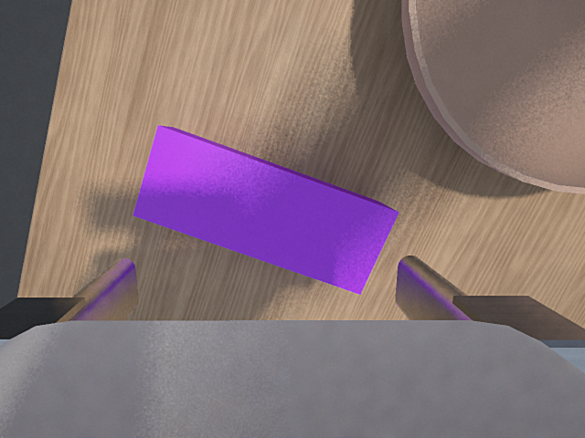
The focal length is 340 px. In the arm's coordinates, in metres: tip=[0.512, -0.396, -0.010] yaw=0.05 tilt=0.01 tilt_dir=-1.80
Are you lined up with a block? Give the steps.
Block: pixel (262, 209)
Going straight down, the gripper lands at: (264, 225)
Offset right in the image ≈ -0.001 m
Offset up in the image ≈ 0.009 m
Image right, in the arm's axes = (cos(yaw), sin(yaw)) = (cos(0.05), sin(0.05)) = (0.999, 0.050)
Image up, in the arm's axes = (-sin(yaw), cos(yaw)) = (-0.050, 0.999)
Move = offset right · image right + offset up · image up = -0.001 · (0.999, 0.050) + 0.009 · (-0.050, 0.999) = (-0.001, 0.009) m
Goal = tip + move = (0.512, -0.396) + (-0.001, 0.009) = (0.511, -0.387) m
Length of the move = √((-0.001)² + 0.009²) = 0.009 m
Lined up (within 0.02 m)? 0.009 < 0.02, so yes
